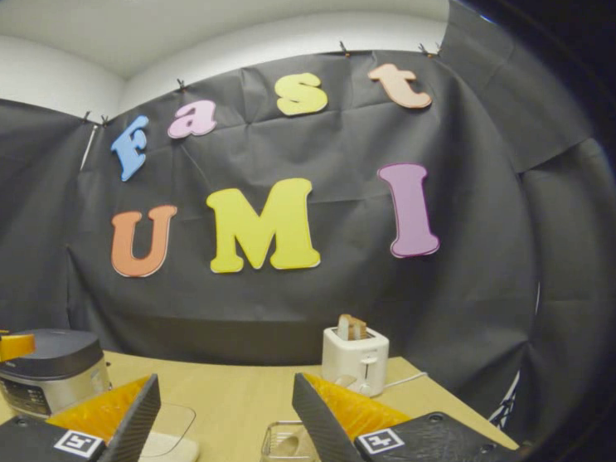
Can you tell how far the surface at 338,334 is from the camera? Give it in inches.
About 26.4 in

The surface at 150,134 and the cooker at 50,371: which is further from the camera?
The surface at 150,134

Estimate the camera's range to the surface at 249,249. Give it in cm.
About 84.4 cm

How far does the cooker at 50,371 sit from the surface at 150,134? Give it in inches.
About 48.7 in

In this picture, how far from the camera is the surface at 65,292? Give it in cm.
About 84.6 cm

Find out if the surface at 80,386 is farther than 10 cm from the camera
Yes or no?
Yes

